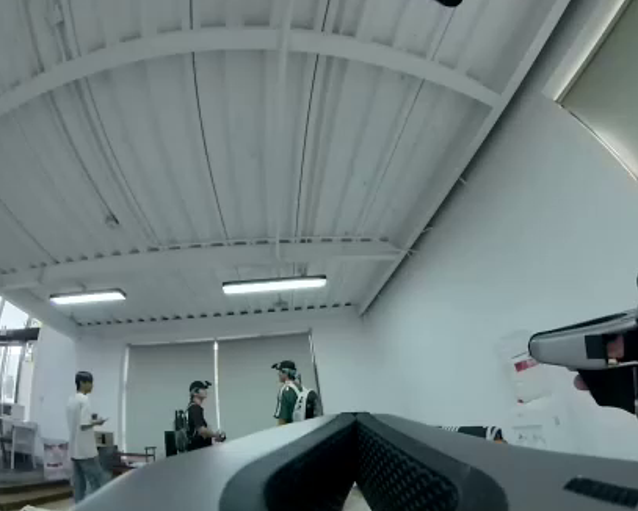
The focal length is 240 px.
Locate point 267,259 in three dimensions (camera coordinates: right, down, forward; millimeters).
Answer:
(-551, 36, 2538)

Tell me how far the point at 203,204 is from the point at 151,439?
12.260 feet

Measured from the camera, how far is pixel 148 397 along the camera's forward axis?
10.205 ft

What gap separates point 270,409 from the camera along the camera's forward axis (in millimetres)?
3392

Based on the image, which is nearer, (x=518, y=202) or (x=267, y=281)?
(x=518, y=202)

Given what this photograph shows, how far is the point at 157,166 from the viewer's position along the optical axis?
1684 millimetres

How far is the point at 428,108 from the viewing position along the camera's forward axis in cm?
156.0

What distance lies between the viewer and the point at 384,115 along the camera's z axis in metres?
1.613

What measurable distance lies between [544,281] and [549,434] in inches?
36.94

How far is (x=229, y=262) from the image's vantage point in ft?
8.069

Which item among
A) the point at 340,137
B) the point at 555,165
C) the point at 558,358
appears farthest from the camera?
the point at 340,137

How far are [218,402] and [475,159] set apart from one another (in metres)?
4.659

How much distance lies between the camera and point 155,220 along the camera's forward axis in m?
2.095

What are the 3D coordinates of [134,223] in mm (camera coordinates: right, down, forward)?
(-1773, -360, 2053)

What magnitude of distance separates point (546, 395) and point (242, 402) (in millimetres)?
4010

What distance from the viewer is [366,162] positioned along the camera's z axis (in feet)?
6.391

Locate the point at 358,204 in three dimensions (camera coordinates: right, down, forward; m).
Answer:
(0.379, -0.510, 2.333)

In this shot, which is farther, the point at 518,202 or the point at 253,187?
the point at 253,187

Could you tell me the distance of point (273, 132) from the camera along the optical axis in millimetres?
1665

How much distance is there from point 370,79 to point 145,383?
4924mm

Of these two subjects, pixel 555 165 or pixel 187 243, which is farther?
pixel 187 243

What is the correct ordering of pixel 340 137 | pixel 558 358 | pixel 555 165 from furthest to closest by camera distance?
pixel 340 137, pixel 555 165, pixel 558 358

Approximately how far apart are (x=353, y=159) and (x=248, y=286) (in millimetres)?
1600
